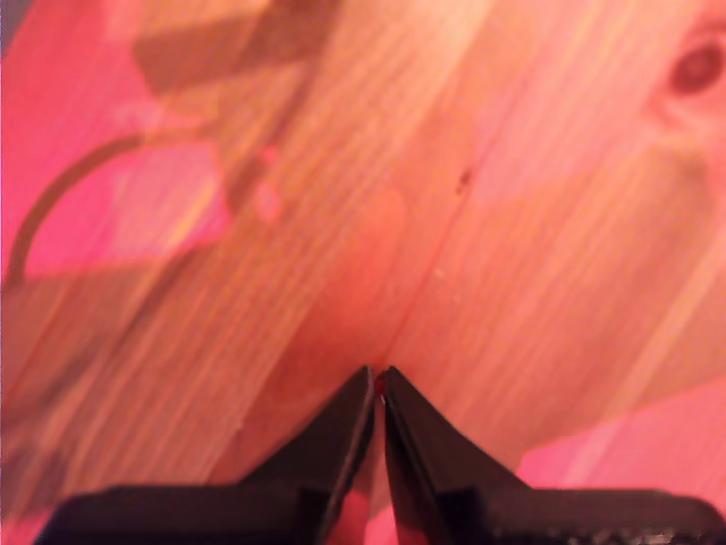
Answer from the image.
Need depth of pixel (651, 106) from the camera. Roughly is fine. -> 13 centimetres.
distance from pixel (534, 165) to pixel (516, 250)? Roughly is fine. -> 2 centimetres.
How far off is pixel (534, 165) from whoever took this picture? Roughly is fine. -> 13 centimetres.
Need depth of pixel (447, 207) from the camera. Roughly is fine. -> 13 centimetres.
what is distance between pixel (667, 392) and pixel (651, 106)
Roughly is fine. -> 8 centimetres.
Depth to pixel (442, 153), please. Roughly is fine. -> 13 centimetres.
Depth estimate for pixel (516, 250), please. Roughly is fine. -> 13 centimetres.
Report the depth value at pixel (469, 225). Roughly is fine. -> 13 centimetres.
